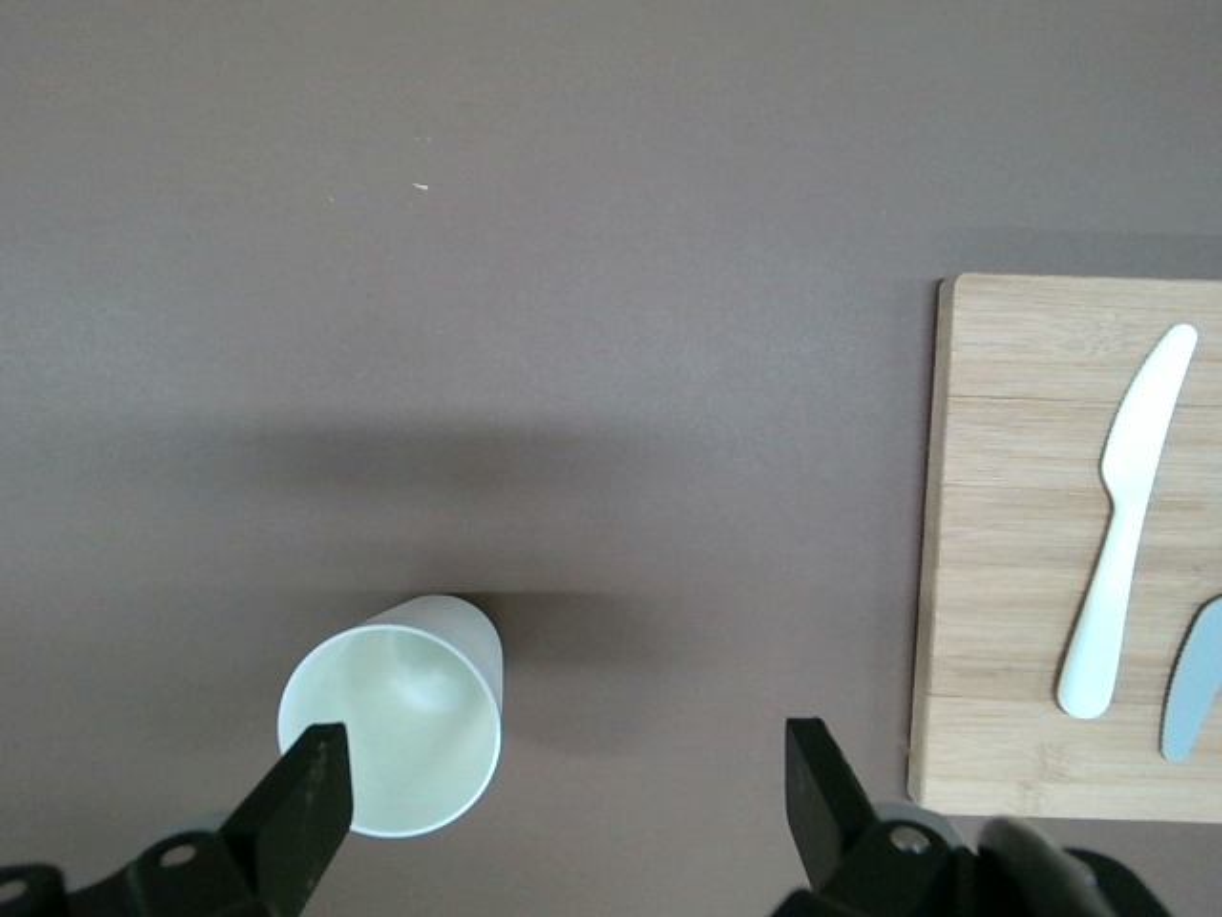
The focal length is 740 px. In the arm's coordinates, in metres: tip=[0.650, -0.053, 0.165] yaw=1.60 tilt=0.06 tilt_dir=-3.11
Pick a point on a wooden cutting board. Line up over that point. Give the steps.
Wooden cutting board: at (1032, 556)
Where the gripper would land: (587, 574)
Error right in the image ≈ 0.193 m
Error up in the image ≈ 0.006 m
Image right, in the arm's axes = (cos(yaw), sin(yaw)) = (cos(1.60), sin(1.60)) = (-0.029, 1.000)
Image up, in the arm's axes = (-sin(yaw), cos(yaw)) = (-1.000, -0.029)
Move = error right × image right + error up × image up = 0.193 × (-0.029, 1.000) + 0.006 × (-1.000, -0.029) = (-0.012, 0.193) m
Goal = tip + move = (0.650, -0.053) + (-0.012, 0.193) = (0.638, 0.140) m
Length of the move = √((-0.012)² + 0.193²) = 0.193 m
Lined up before moving (within 0.02 m)? 0.193 ≥ 0.02, so no
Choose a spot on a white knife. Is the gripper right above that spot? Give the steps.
White knife: at (1125, 514)
Where the gripper would land: (587, 574)
Error right in the image ≈ 0.232 m
Error up in the image ≈ 0.024 m
Image right, in the arm's axes = (cos(yaw), sin(yaw)) = (cos(1.60), sin(1.60)) = (-0.029, 1.000)
Image up, in the arm's axes = (-sin(yaw), cos(yaw)) = (-1.000, -0.029)
Move = error right × image right + error up × image up = 0.232 × (-0.029, 1.000) + 0.024 × (-1.000, -0.029) = (-0.031, 0.231) m
Goal = tip + move = (0.650, -0.053) + (-0.031, 0.231) = (0.619, 0.178) m
Length of the move = √((-0.031)² + 0.231²) = 0.233 m
Lined up (within 0.02 m)? 0.233 ≥ 0.02, so no
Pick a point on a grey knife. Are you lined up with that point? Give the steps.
Grey knife: at (1196, 686)
Where the gripper would land: (587, 574)
Error right in the image ≈ 0.267 m
Error up in the image ≈ -0.052 m
Image right, in the arm's axes = (cos(yaw), sin(yaw)) = (cos(1.60), sin(1.60)) = (-0.029, 1.000)
Image up, in the arm's axes = (-sin(yaw), cos(yaw)) = (-1.000, -0.029)
Move = error right × image right + error up × image up = 0.267 × (-0.029, 1.000) + (-0.052) × (-1.000, -0.029) = (0.044, 0.269) m
Goal = tip + move = (0.650, -0.053) + (0.044, 0.269) = (0.694, 0.216) m
Length of the move = √(0.044² + 0.269²) = 0.273 m
Lined up (within 0.02 m)? 0.273 ≥ 0.02, so no
